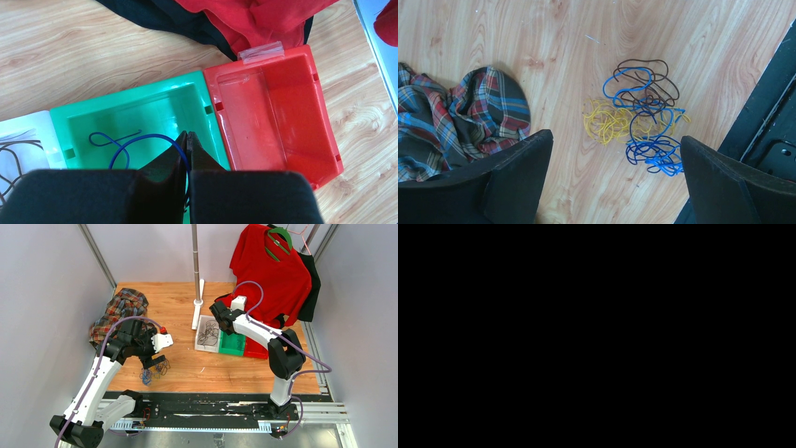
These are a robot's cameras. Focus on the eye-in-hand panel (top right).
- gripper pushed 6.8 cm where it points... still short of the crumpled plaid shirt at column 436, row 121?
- yes
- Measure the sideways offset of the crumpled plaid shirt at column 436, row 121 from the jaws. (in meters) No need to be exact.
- Around 0.26 m to the left.
